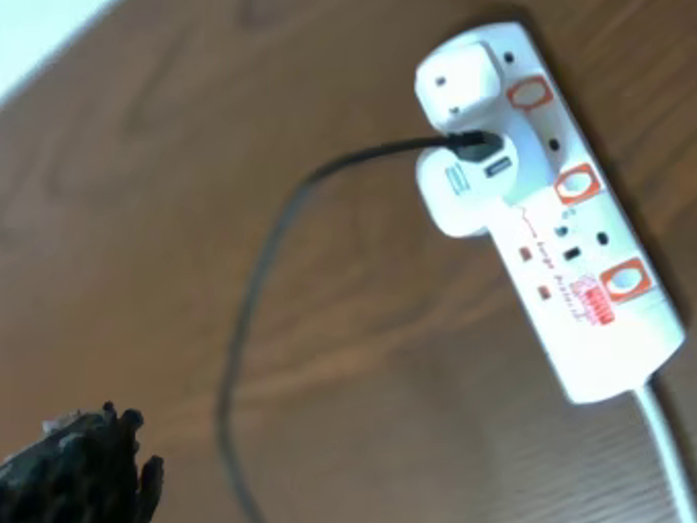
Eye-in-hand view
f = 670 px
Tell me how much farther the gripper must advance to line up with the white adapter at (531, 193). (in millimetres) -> 225
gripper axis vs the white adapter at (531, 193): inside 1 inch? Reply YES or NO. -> NO.
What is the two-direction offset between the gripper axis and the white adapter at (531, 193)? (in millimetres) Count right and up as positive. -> [43, -61]
